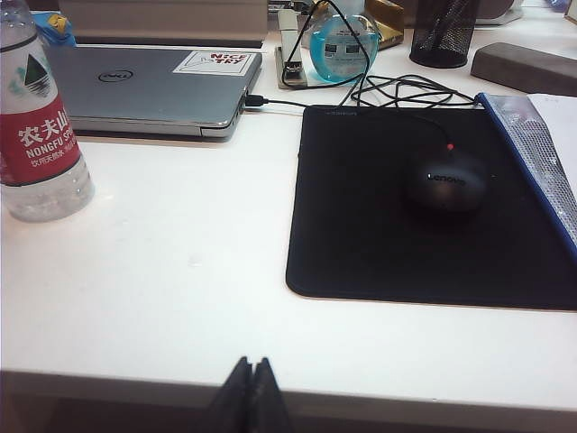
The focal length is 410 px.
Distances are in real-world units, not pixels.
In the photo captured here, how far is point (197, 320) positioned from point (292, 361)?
6.2 centimetres

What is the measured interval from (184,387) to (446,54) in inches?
22.10

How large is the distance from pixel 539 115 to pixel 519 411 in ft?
1.04

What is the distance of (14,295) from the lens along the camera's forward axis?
258 millimetres

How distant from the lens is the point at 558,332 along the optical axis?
23.6 cm

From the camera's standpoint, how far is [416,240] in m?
0.29

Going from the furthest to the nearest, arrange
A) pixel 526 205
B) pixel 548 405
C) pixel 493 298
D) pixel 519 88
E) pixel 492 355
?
pixel 519 88
pixel 526 205
pixel 493 298
pixel 492 355
pixel 548 405

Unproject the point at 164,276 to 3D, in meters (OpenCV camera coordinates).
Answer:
(-0.085, 0.040, 0.271)

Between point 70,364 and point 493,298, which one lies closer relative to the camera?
point 70,364

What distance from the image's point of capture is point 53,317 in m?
0.24

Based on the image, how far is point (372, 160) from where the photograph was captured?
38.0cm

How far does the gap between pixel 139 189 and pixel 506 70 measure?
462 mm

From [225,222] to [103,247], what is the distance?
0.09m

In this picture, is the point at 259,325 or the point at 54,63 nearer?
the point at 259,325

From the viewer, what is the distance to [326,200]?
33.1cm

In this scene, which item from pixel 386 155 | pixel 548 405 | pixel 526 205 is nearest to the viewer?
pixel 548 405

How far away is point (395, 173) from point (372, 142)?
2.31 inches

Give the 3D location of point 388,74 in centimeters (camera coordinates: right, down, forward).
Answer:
(13.1, -19.5, 56.9)

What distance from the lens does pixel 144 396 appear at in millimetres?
217

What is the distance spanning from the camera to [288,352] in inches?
8.90

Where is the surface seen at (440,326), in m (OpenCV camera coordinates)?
(0.085, 0.064, 0.239)

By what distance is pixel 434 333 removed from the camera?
235 mm

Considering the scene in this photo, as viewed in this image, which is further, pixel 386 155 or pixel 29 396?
pixel 386 155
